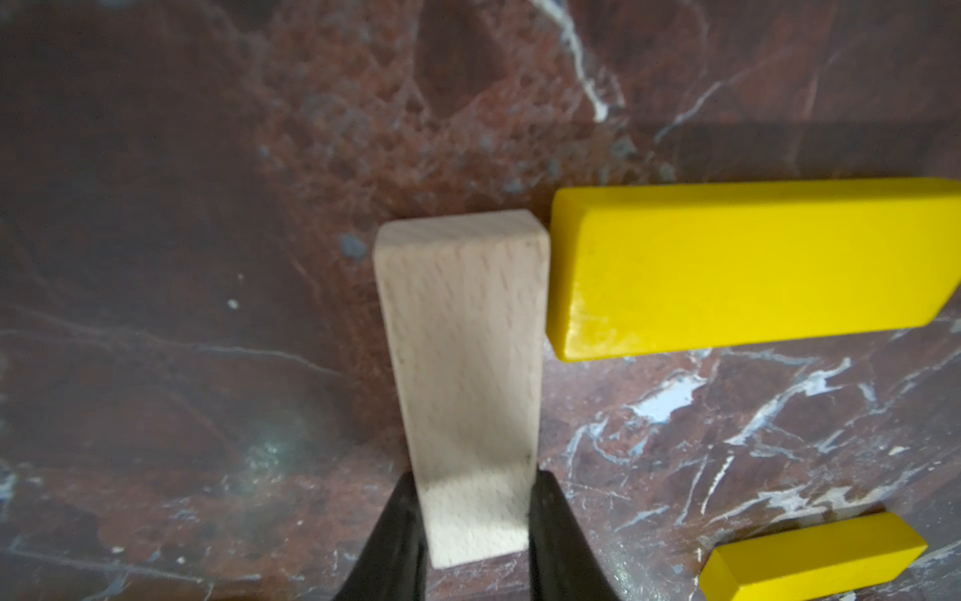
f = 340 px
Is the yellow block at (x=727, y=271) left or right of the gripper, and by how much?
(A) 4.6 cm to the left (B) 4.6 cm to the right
(B) 4.6 cm to the right
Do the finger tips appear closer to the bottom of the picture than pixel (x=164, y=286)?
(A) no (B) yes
(B) yes
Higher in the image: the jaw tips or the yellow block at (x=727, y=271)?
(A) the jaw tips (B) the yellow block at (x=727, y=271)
(B) the yellow block at (x=727, y=271)
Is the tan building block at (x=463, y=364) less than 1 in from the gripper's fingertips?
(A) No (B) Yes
(A) No
